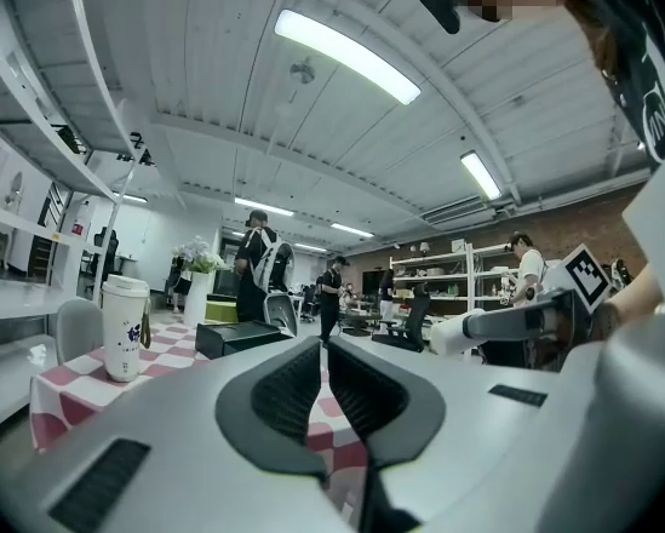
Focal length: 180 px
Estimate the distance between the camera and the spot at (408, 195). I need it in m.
It's roughly 3.31 m from the lens.
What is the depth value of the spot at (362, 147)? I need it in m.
I'd say 2.17 m.
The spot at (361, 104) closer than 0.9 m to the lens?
no
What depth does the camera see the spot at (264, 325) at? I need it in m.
I'd say 0.66 m.
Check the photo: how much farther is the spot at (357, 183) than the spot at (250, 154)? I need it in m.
My estimate is 0.51 m.
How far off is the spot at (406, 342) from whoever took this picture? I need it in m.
Approximately 2.10 m.
